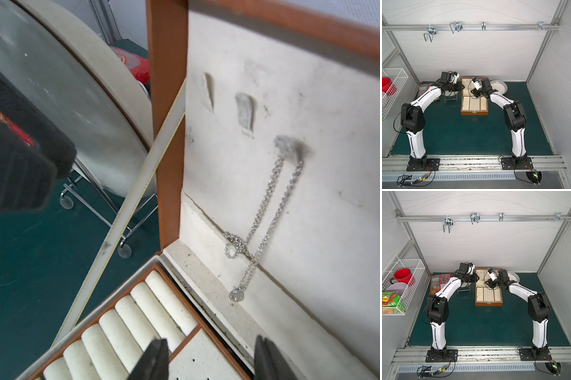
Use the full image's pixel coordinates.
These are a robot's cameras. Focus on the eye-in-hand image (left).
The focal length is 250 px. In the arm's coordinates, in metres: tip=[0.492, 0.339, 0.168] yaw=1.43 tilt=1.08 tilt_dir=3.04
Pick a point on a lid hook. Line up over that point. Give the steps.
Lid hook: at (288, 147)
Where the gripper would land: (214, 376)
Offset right in the image ≈ 0.036 m
Offset up in the image ≈ 0.069 m
Image right, in the arm's axes = (cos(yaw), sin(yaw)) = (cos(1.43), sin(1.43)) = (0.140, 0.990)
Image up, in the arm's axes = (-sin(yaw), cos(yaw)) = (-0.990, 0.140)
Move = offset right × image right + offset up × image up = 0.036 × (0.140, 0.990) + 0.069 × (-0.990, 0.140) = (-0.063, 0.045) m
Target = tip + move = (0.492, 0.339) + (-0.063, 0.045) = (0.429, 0.384) m
Distance to move = √((-0.063)² + 0.045²) = 0.077 m
Lined up to begin with (within 0.02 m)? 0.077 ≥ 0.02, so no
